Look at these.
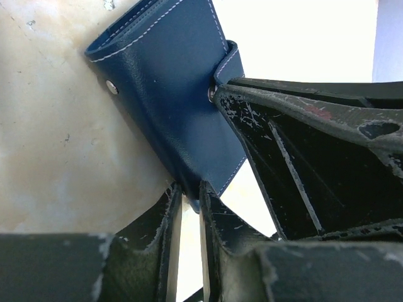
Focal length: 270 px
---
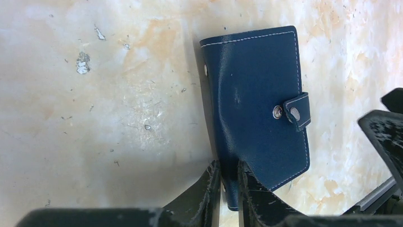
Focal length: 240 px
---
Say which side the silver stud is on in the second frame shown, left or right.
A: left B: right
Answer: B
